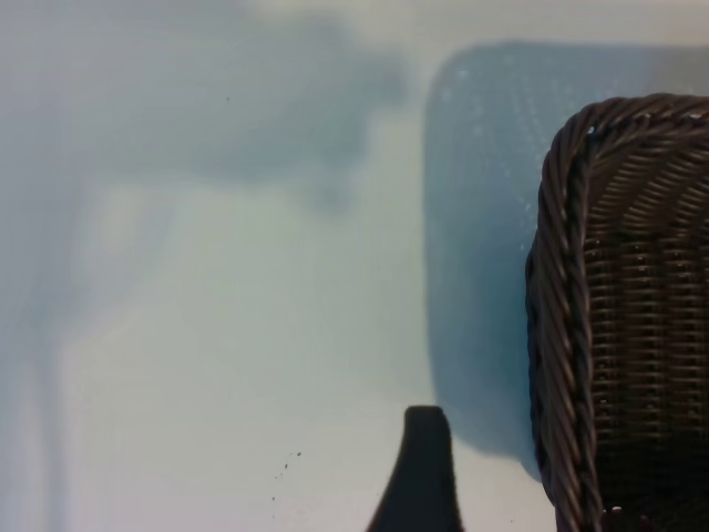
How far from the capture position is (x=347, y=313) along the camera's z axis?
0.25m

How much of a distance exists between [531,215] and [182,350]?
0.539 feet

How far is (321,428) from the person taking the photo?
0.793 feet

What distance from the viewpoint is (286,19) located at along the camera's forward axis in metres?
0.26

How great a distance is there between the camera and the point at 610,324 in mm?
259

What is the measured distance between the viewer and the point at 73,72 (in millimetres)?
245

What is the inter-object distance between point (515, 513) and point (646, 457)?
0.06 metres

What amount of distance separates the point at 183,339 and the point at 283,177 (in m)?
0.08

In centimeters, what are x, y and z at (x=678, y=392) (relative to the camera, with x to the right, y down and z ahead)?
(14.2, 6.3, 25.9)

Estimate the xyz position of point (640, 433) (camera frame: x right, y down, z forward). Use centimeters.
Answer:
(12.3, 8.1, 25.6)

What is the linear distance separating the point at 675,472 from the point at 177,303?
229mm

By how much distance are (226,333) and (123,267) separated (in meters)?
0.05

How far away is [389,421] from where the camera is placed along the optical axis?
0.805ft

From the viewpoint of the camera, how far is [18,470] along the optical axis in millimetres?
226

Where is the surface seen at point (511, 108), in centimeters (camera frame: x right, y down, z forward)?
(6.9, -6.7, 26.8)

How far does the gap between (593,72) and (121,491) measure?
0.28 m

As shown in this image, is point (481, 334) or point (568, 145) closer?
point (568, 145)

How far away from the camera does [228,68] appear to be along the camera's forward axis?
254 millimetres

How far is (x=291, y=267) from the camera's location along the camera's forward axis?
24.7 centimetres
